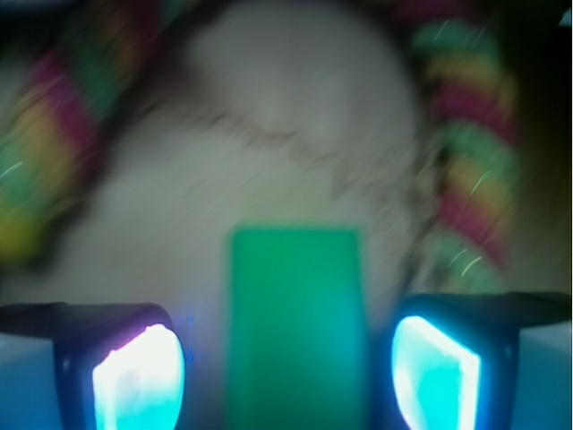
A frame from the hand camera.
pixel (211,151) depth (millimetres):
86
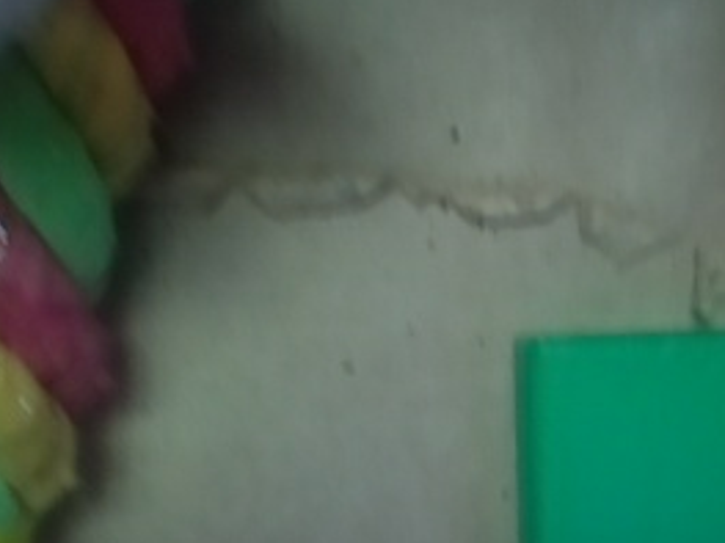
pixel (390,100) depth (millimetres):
102
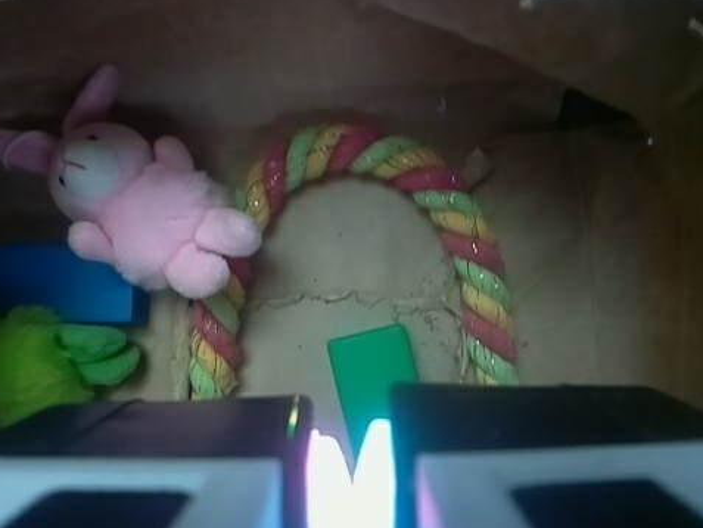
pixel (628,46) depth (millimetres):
102
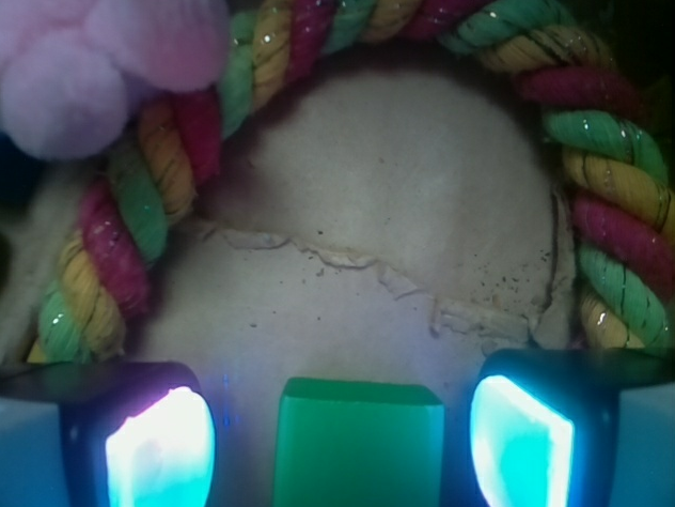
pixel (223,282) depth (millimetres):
78
